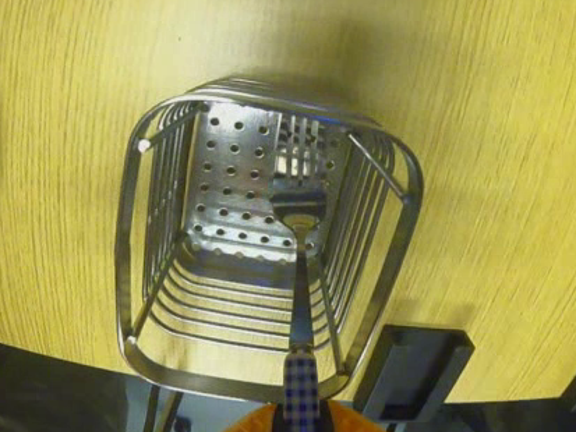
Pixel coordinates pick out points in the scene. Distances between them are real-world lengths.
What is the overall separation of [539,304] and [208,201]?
0.21 m

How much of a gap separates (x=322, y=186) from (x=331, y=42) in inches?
3.08

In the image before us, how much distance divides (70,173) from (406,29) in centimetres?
18.6

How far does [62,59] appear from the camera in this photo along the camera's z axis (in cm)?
19.6

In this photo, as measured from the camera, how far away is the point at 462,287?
24.9 centimetres

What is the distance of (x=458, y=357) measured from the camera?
0.814 ft

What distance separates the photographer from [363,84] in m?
0.20

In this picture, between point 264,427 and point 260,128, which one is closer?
point 264,427

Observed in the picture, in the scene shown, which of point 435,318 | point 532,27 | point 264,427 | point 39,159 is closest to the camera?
point 264,427

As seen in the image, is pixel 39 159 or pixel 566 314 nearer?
pixel 39 159

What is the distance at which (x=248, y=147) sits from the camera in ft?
0.67

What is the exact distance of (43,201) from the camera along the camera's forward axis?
0.734 feet

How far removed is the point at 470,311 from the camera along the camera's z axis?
0.26m

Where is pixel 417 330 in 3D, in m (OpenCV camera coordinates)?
(0.075, 0.077, 0.250)

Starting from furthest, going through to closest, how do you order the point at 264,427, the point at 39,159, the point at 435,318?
1. the point at 435,318
2. the point at 39,159
3. the point at 264,427

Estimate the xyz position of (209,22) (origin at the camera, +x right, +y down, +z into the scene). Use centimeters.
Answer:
(-3.7, -10.3, 19.3)

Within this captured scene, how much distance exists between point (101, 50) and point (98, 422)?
447mm

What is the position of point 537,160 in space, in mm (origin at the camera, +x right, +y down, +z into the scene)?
(134, -35, 219)

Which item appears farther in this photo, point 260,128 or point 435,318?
point 435,318

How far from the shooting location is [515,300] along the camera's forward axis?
25.4cm

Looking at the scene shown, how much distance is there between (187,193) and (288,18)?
10.5cm

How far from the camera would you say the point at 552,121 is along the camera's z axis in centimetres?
21.1

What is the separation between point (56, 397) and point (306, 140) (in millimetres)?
431
